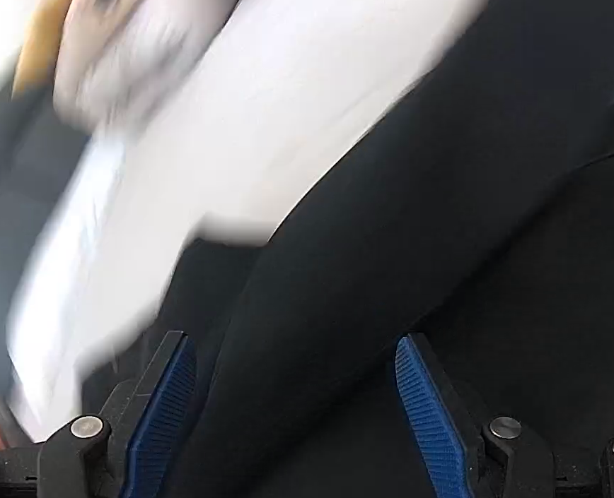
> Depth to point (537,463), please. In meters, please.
0.067 m
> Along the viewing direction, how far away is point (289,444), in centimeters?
24.3 cm
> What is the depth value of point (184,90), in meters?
1.150 m
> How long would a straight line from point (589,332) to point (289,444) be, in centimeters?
17.6 cm
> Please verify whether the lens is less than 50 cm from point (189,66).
no
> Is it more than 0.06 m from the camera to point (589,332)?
yes
